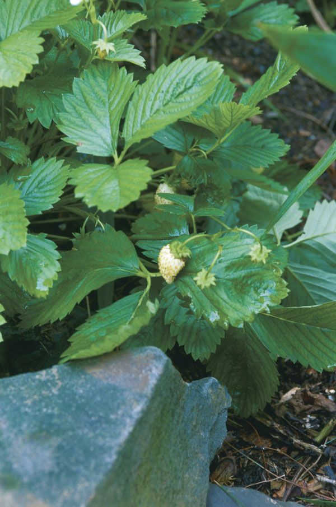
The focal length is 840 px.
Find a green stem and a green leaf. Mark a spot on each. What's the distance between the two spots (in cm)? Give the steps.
Green stem: pixel (237, 229), depth ≈ 36.4 cm
Green leaf: pixel (85, 273), depth ≈ 36.8 cm
Gap across the image ≈ 6.8 cm
Depth gap = 36.8 - 36.4 = 0.4 cm
Straight-line distance = √(gap across the image² + depth gap²) = √(6.8² + 0.4²) = 6.8 cm
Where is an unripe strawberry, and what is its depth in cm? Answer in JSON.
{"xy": [169, 264], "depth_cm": 36.0}
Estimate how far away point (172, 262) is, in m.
0.360
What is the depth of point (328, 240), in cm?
47.4
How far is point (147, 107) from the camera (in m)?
0.359
